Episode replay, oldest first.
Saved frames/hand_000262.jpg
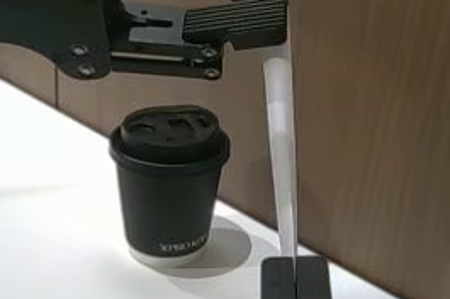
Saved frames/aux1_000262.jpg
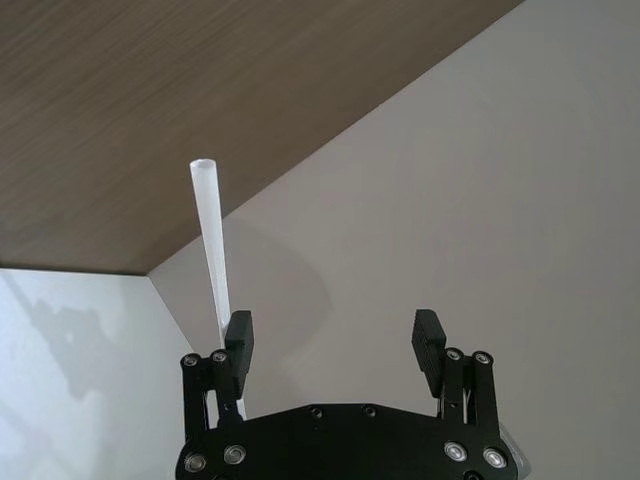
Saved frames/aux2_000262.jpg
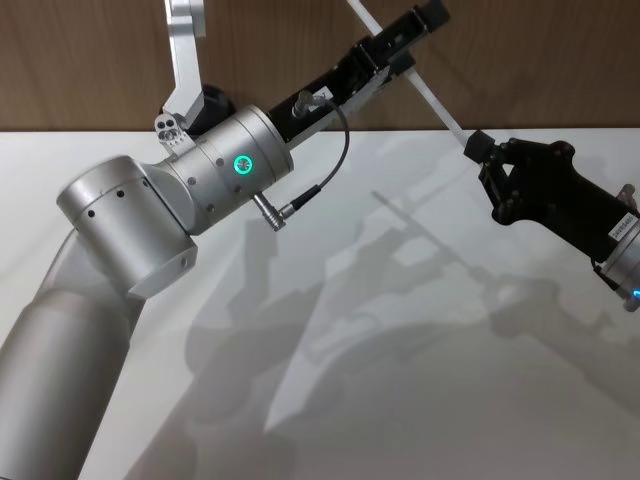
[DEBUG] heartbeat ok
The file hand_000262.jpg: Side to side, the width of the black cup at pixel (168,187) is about 0.073 metres.
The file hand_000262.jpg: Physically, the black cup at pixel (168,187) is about 0.113 metres in length.
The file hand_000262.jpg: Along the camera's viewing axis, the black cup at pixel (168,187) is 0.466 metres out.
